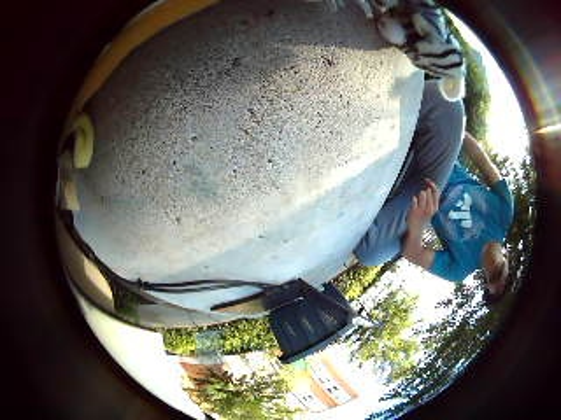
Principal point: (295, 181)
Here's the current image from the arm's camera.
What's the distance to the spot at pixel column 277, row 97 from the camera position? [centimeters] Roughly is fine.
7 cm
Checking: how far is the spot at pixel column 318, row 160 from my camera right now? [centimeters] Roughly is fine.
11 cm
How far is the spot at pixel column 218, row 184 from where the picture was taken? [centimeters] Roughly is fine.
8 cm
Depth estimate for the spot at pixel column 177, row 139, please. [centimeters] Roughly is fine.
6 cm
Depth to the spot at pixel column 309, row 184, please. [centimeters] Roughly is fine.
13 cm
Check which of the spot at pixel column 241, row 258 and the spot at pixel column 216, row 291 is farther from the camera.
the spot at pixel column 216, row 291
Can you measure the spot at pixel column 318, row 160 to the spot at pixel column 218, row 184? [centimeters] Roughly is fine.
8 cm
